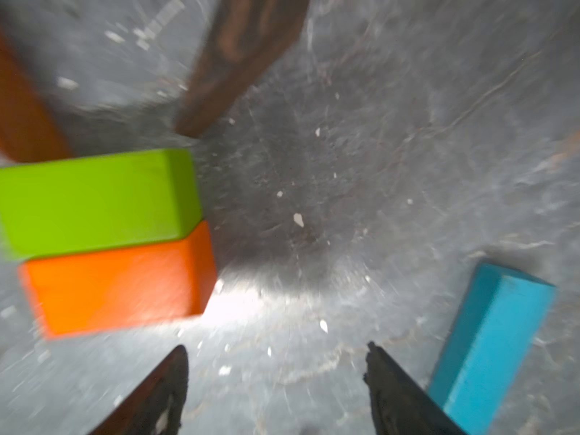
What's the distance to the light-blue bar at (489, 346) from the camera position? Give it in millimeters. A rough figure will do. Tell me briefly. Close to 128 millimetres.
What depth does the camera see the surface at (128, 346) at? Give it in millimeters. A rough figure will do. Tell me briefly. Close to 129 millimetres.
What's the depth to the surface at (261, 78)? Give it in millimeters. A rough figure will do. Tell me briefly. The depth is 107 millimetres.
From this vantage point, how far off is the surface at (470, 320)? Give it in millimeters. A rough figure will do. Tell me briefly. Estimated at 131 millimetres.
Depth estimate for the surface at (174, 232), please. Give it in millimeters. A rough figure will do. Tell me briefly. 89 millimetres, roughly.
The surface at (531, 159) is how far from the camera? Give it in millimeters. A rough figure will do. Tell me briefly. Close to 125 millimetres.
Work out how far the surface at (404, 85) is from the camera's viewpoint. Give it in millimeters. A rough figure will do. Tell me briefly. I'd say 113 millimetres.
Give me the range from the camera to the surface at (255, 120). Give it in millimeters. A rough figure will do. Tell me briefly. It's roughly 111 millimetres from the lens.
